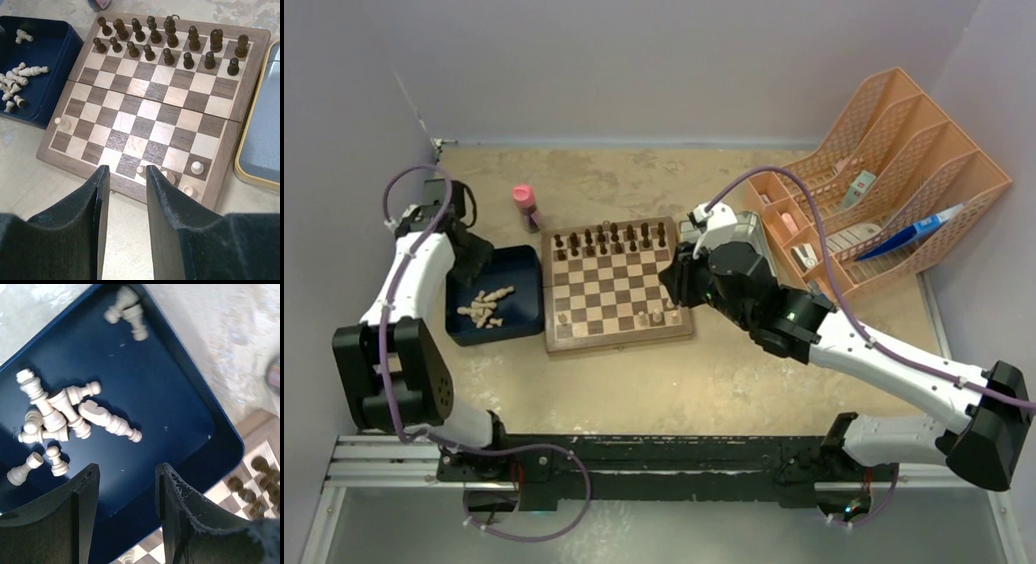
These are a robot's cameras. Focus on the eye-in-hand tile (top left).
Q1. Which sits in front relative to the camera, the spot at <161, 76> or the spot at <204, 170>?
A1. spot at <204, 170>

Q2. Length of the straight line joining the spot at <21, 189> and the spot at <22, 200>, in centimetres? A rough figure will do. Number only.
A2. 2

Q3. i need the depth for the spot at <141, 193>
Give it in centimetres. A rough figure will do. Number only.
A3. 35

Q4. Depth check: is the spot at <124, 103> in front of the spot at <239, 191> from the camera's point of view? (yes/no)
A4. no

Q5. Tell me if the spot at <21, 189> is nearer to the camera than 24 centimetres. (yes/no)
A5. no

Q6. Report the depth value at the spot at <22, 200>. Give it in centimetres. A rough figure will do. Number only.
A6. 42

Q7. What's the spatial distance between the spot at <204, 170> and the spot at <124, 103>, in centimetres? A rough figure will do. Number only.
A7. 16

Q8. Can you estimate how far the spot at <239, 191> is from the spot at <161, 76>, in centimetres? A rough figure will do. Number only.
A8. 20

